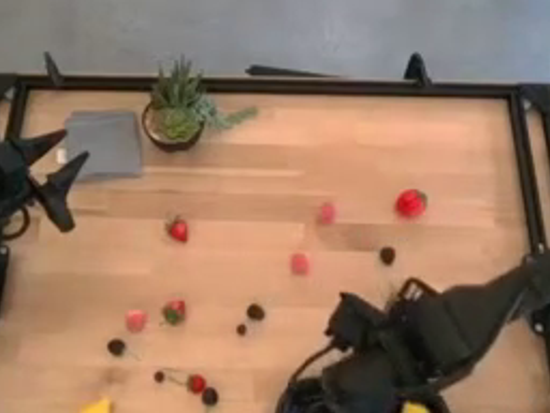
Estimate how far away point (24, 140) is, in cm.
93.5
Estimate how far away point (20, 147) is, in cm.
92.3
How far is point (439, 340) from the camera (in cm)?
61.1
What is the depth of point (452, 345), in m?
0.606
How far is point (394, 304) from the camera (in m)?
0.824
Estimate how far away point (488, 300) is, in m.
0.620
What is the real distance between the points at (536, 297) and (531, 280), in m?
0.016
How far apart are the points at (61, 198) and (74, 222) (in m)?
0.041
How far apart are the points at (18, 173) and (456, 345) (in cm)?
56.4
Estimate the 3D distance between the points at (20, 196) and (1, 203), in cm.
2.6
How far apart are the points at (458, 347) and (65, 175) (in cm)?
56.2
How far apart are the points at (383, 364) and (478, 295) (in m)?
0.111
